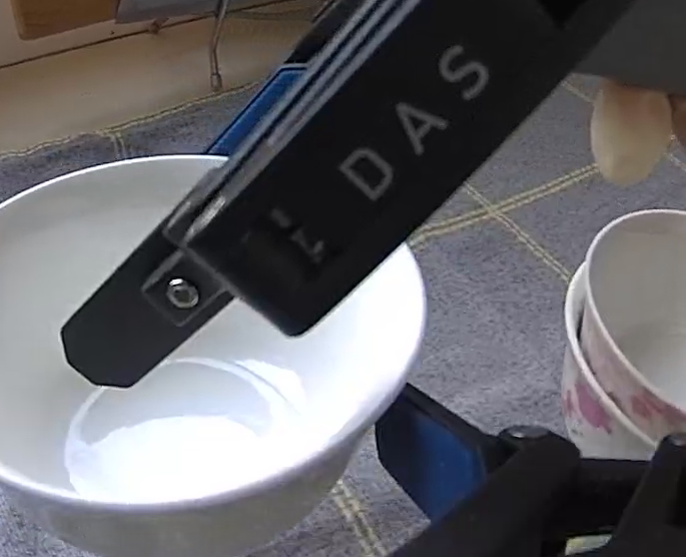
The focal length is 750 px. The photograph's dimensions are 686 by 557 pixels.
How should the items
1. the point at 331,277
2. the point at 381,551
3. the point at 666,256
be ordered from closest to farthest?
the point at 331,277, the point at 381,551, the point at 666,256

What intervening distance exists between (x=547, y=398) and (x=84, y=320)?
217 millimetres

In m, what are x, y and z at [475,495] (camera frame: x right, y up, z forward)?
(0.017, -0.026, 0.088)

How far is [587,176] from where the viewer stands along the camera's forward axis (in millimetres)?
409

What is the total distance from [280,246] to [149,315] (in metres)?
0.037

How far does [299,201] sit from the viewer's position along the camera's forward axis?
8.4 centimetres

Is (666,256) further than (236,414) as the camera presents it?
Yes

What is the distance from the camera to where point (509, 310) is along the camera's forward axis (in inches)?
12.73

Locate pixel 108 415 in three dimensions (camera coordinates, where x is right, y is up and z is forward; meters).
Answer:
(-0.053, -0.032, 0.166)

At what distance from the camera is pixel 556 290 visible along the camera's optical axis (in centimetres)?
33.8

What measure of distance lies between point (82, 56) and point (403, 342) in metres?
0.411

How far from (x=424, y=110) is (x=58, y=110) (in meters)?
0.384

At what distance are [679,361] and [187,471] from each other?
226 mm

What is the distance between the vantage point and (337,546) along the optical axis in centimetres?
23.4

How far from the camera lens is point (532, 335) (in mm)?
314

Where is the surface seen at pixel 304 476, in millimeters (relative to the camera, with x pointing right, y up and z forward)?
(-5, -31, 116)

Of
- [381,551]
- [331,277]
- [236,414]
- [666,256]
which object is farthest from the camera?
[666,256]

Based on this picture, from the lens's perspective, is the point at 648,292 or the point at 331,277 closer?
the point at 331,277

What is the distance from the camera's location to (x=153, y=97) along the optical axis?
429 millimetres

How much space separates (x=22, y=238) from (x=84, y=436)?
51mm

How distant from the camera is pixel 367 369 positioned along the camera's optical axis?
5.91 inches

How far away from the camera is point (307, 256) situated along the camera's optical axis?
3.44 inches
